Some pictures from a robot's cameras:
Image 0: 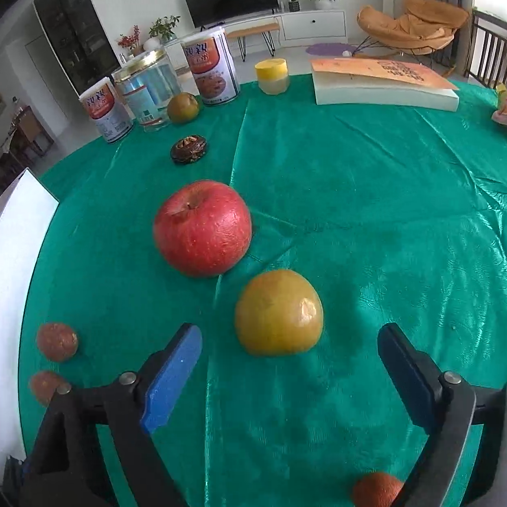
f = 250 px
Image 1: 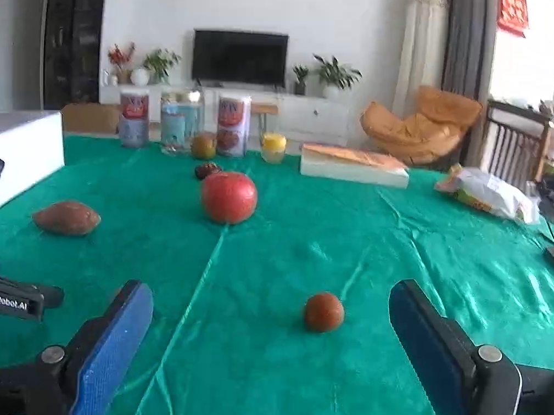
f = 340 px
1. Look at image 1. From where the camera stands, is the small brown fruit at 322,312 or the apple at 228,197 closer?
small brown fruit
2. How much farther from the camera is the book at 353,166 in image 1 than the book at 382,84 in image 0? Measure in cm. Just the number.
36.0
